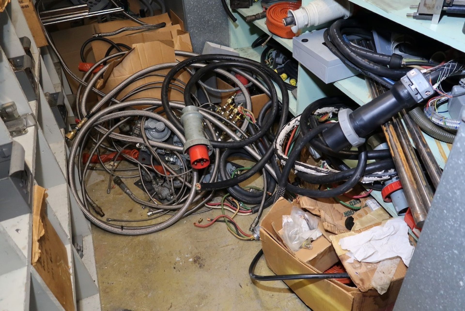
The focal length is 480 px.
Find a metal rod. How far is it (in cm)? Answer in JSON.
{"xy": [405, 175], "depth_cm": 127.5}
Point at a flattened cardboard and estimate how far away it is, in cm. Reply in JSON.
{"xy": [142, 62], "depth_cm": 202.9}
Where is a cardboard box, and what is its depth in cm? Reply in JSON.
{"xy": [304, 255], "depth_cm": 149.2}
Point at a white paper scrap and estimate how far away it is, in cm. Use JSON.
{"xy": [381, 242], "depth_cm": 140.6}
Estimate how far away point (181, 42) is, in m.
2.108
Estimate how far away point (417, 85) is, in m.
1.177
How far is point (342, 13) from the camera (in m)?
1.570
